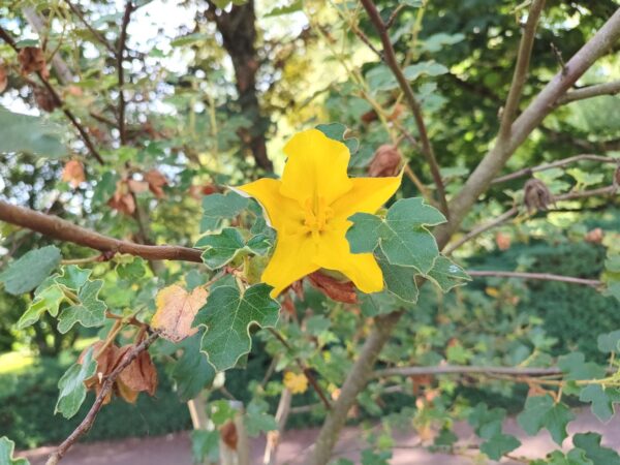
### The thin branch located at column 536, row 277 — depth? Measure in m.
The camera sees the thin branch located at column 536, row 277 at a depth of 0.585 meters.

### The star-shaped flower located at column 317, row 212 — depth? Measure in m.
The camera sees the star-shaped flower located at column 317, row 212 at a depth of 0.308 meters.

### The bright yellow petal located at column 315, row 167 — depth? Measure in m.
The camera sees the bright yellow petal located at column 315, row 167 at a depth of 0.305 meters.

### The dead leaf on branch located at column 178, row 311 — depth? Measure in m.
The camera sees the dead leaf on branch located at column 178, row 311 at a depth of 0.310 meters.

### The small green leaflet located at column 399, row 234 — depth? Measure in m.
The camera sees the small green leaflet located at column 399, row 234 at a depth of 0.293 meters.

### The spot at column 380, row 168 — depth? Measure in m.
The camera sees the spot at column 380, row 168 at a depth of 0.477 meters.

